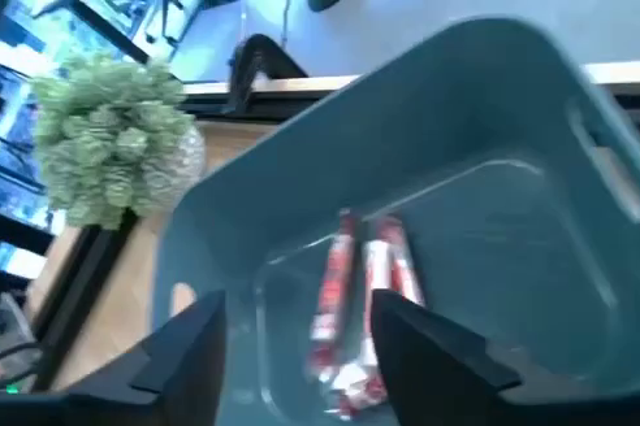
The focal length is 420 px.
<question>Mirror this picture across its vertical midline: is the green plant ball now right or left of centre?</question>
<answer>right</answer>
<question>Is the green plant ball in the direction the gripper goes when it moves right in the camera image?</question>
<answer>no</answer>
